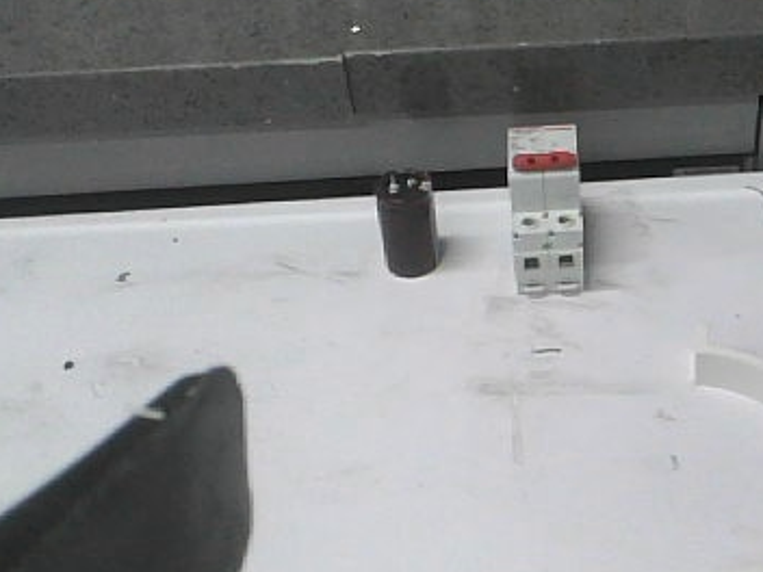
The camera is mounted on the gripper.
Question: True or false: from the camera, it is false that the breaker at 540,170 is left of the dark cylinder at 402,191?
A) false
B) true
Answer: B

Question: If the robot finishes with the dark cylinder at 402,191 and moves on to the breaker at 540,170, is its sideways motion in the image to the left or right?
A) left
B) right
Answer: B

